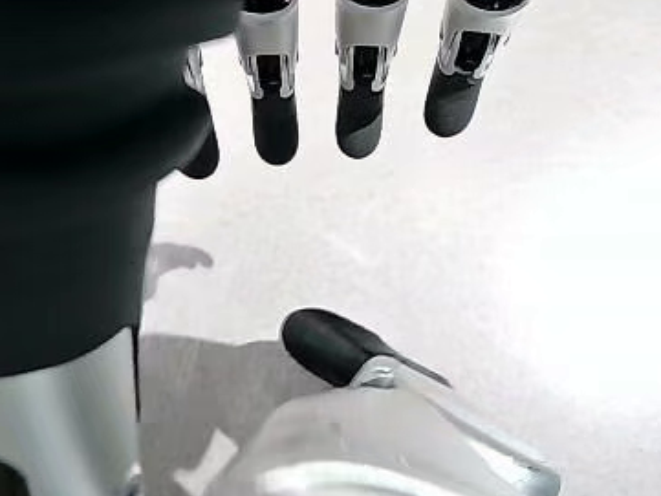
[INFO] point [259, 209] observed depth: 25.1 in.
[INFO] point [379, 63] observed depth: 5.9 in.
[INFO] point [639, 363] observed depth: 22.5 in.
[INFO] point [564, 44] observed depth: 23.8 in.
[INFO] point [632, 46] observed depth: 23.4 in.
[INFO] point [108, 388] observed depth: 2.5 in.
